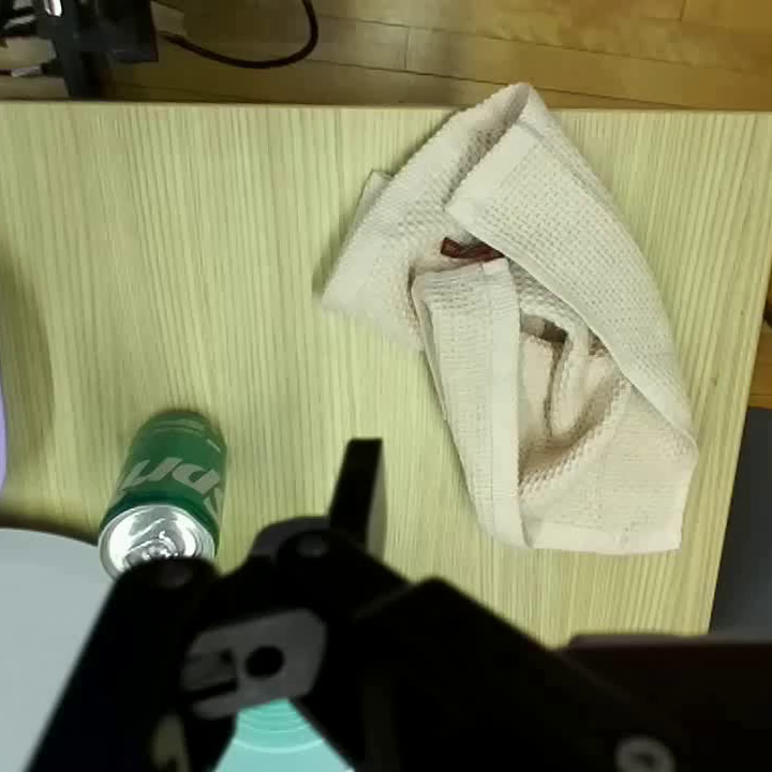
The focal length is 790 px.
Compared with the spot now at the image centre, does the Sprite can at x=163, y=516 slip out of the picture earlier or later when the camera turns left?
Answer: later
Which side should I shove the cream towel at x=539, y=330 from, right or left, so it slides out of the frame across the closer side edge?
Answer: left
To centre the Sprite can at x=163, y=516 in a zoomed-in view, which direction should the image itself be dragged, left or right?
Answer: right
